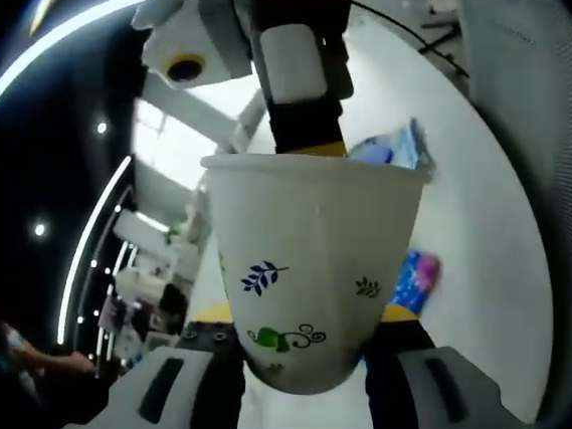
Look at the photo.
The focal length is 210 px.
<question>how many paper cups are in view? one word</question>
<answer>one</answer>
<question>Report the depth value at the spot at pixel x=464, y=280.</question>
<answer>~5.2 in</answer>
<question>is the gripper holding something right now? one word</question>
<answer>yes</answer>
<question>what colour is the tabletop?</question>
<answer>white</answer>
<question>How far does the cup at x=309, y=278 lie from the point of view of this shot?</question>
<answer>~2.2 in</answer>
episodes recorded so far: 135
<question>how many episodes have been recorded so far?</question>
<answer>135 episodes have been recorded so far.</answer>
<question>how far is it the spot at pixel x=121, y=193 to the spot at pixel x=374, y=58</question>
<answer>~226.0 in</answer>
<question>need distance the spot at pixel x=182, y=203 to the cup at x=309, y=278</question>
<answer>~219.3 in</answer>
